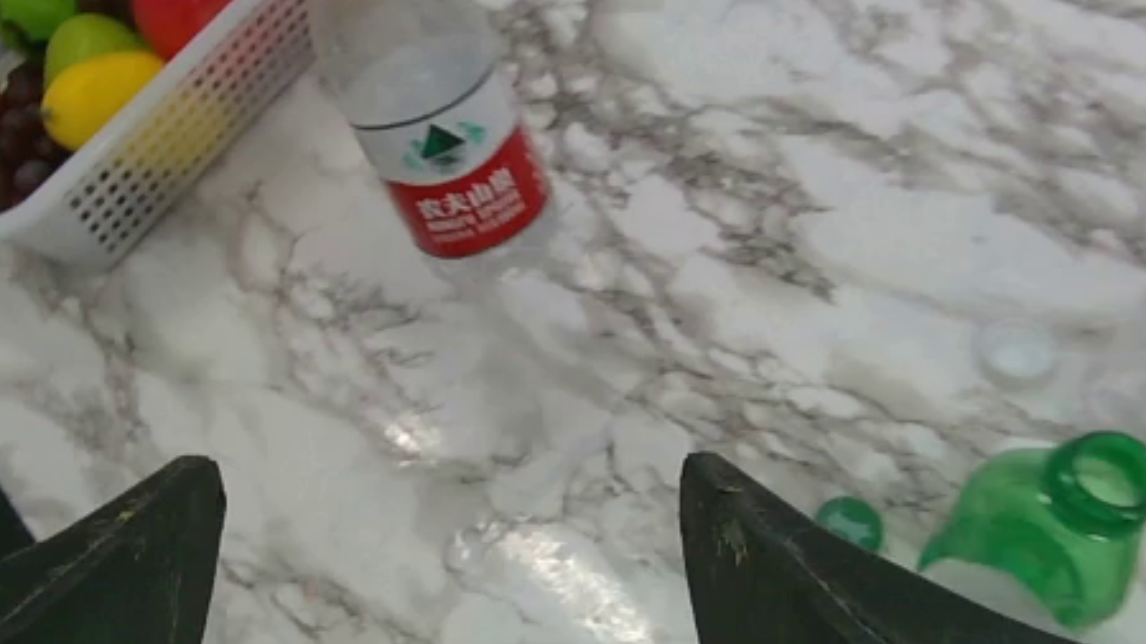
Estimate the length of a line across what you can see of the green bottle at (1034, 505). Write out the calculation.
True span ≈ 5.7 cm
Opposite edges: (968, 479), (1136, 546)
Span in the image = sqrt((1136 - 968)^2 + (546 - 479)^2) = 181 px
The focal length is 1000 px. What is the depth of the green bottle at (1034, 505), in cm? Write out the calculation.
Depth = focal length * true span / span in the image = 1000 * 5.7 / 181 = 31.5 cm
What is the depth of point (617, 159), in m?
0.567
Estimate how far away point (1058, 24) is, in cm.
55.7
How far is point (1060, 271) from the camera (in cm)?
48.6
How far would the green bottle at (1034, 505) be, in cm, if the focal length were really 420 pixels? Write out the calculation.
Depth = focal length * true span / span in the image = 420 * 5.7 / 181 = 13.2 cm
